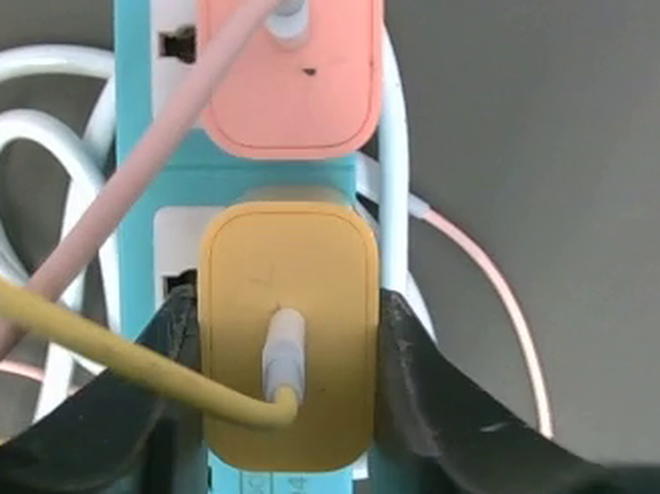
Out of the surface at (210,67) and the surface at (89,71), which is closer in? The surface at (210,67)
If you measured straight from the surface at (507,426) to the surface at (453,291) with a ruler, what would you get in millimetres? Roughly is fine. 122 mm
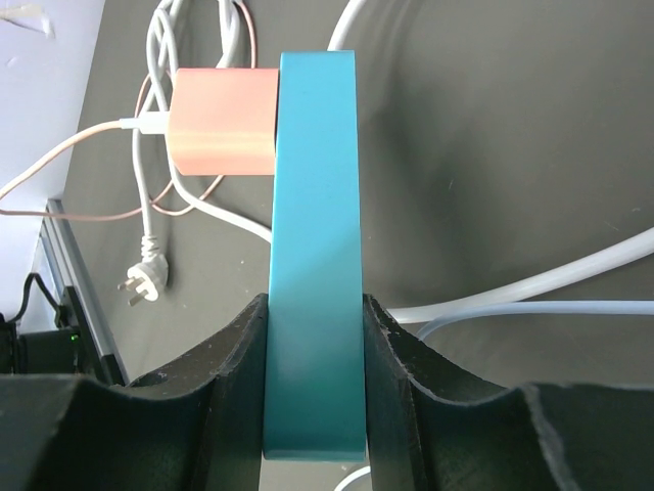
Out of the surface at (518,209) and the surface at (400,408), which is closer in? The surface at (400,408)
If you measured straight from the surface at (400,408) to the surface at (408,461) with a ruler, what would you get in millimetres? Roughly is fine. 9 mm
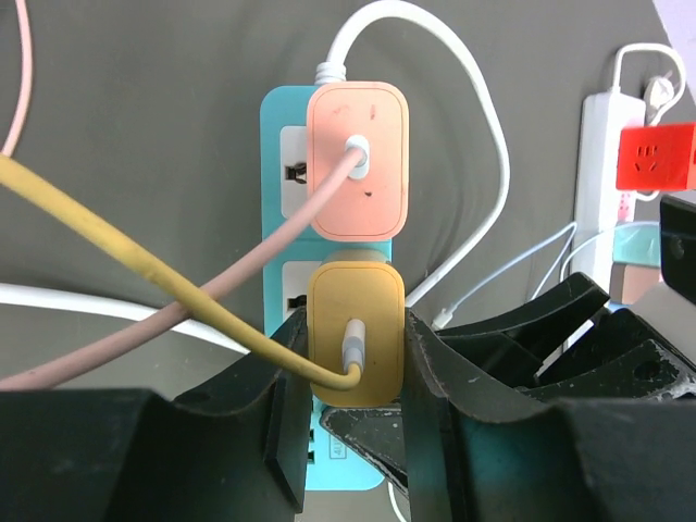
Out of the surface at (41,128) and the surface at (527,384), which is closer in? The surface at (41,128)
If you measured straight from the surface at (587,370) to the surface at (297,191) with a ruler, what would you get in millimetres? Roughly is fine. 135 mm
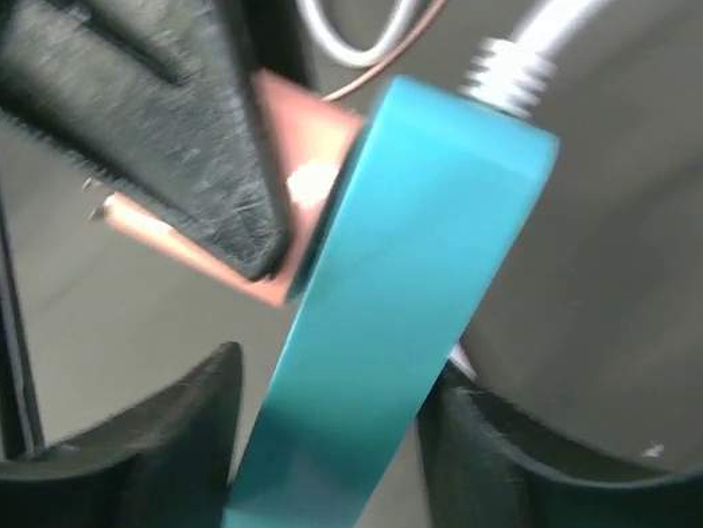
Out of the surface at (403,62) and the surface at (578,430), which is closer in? The surface at (578,430)
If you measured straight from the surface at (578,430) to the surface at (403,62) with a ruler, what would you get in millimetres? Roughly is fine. 170 mm
